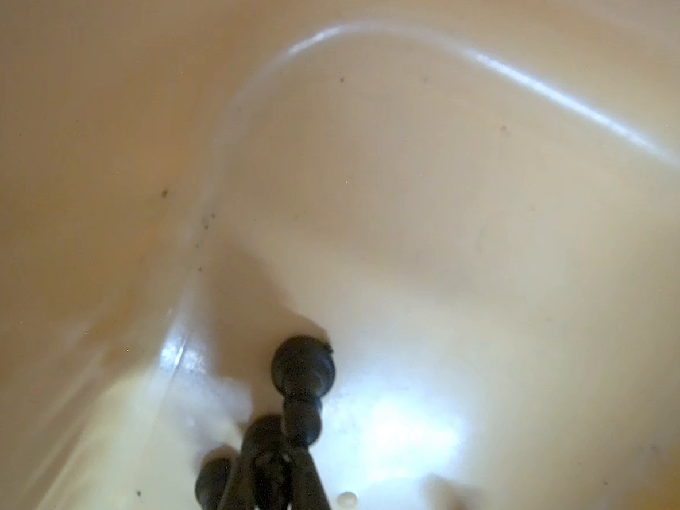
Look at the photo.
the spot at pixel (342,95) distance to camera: 8cm
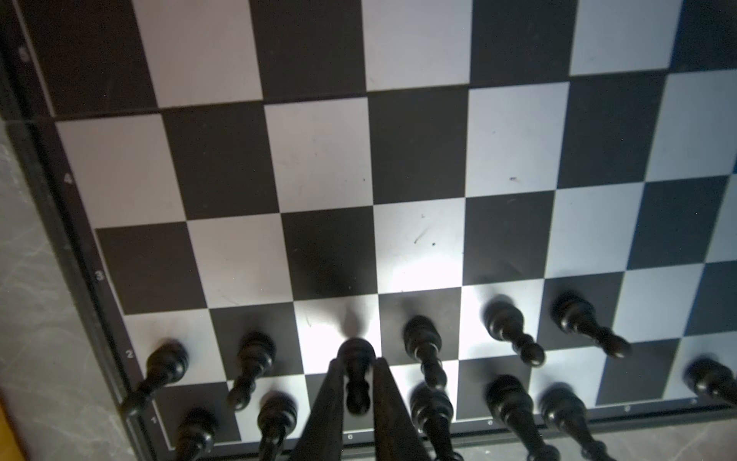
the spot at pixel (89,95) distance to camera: 9cm
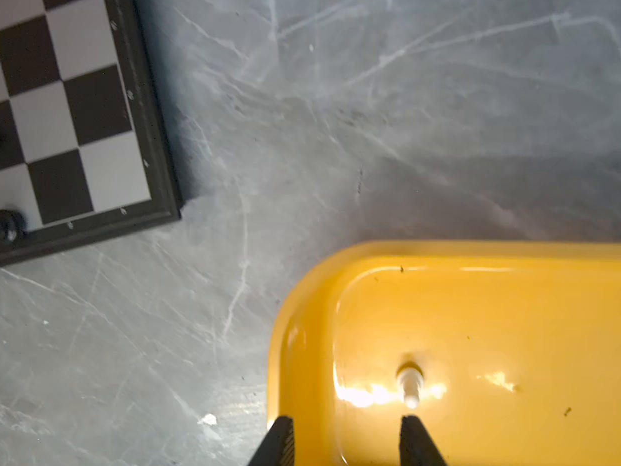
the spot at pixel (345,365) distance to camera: 20cm
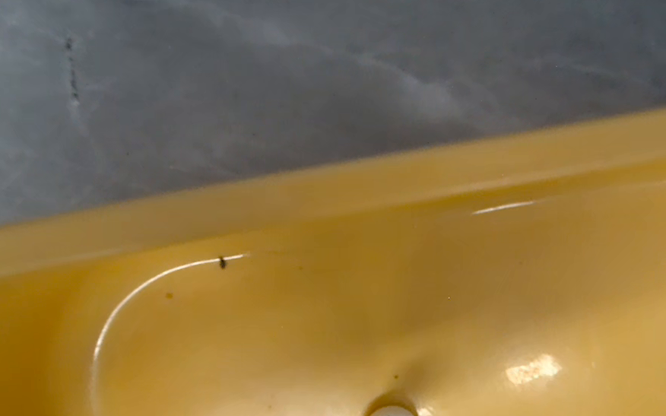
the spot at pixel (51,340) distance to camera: 12cm
